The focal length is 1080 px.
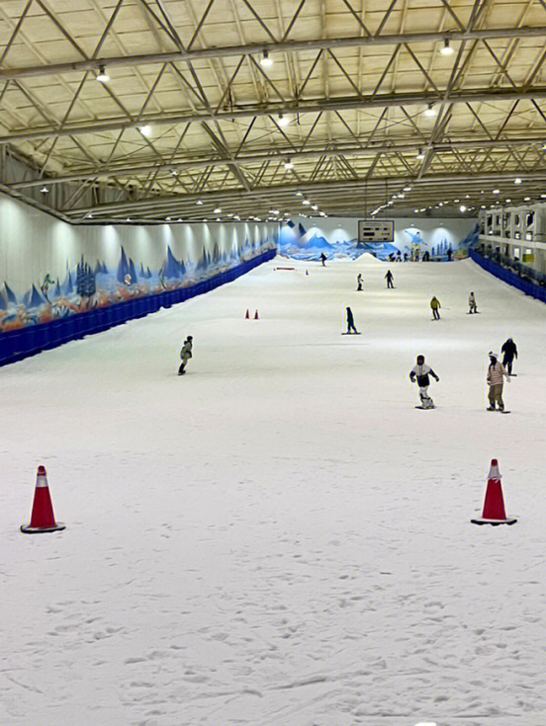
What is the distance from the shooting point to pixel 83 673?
7.22 m

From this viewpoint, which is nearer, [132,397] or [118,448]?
[118,448]

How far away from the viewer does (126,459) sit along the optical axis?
17051 mm

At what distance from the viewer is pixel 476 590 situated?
355 inches

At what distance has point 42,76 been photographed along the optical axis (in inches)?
1169

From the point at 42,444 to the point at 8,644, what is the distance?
36.8 ft

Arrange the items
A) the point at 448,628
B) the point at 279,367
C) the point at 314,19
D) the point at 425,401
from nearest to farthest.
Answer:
1. the point at 448,628
2. the point at 425,401
3. the point at 314,19
4. the point at 279,367

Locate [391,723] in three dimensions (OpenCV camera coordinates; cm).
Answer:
(68, 209, 617)

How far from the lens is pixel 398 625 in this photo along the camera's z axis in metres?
8.08

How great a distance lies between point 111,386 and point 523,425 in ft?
41.0

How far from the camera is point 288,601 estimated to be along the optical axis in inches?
348

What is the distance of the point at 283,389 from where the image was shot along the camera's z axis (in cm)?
2733

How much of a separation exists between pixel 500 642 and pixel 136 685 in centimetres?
258

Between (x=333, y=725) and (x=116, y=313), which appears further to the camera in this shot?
(x=116, y=313)

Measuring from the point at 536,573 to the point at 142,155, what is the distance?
3668 centimetres

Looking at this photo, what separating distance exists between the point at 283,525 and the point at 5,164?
2828cm

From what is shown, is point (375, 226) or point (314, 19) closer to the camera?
point (314, 19)

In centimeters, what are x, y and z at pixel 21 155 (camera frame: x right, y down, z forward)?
(-877, -726, 3890)

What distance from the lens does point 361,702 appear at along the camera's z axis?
21.3 feet

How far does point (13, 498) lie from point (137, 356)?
77.6ft

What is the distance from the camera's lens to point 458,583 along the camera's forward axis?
9259mm

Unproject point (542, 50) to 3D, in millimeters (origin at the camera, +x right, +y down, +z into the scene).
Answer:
(7659, -8869, 30490)

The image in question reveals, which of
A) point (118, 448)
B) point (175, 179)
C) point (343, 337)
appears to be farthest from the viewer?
point (175, 179)
